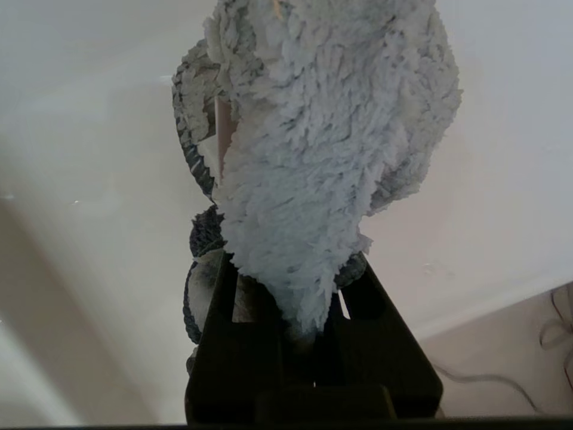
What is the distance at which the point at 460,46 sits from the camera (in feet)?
0.70

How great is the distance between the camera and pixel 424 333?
27.8cm

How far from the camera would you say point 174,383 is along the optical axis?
271 mm

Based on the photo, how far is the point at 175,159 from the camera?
0.22 metres
